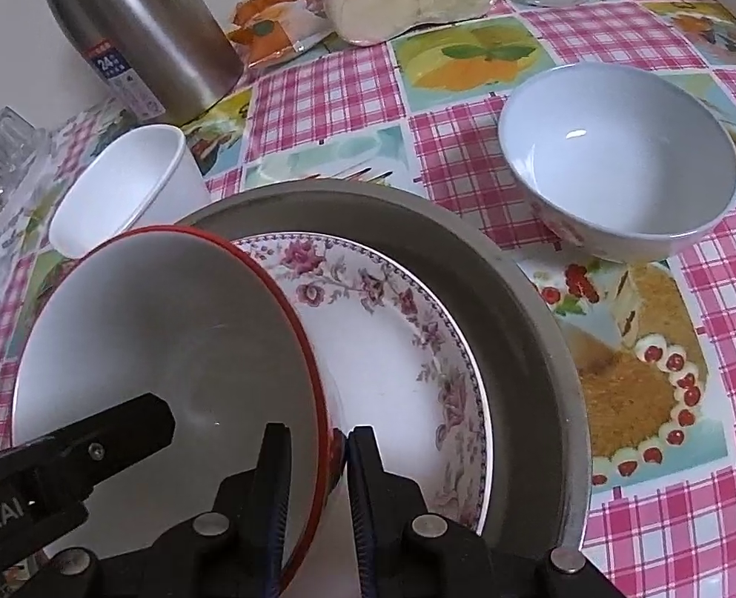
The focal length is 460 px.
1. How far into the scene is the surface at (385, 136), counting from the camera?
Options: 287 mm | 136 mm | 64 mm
287 mm
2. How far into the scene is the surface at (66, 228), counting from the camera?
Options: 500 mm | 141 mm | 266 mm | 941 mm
266 mm
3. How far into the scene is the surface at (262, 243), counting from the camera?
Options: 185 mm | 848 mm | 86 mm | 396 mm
185 mm
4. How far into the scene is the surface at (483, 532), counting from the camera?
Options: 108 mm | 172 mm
108 mm
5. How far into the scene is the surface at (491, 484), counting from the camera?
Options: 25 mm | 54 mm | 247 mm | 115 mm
115 mm
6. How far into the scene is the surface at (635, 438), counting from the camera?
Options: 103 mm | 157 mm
157 mm
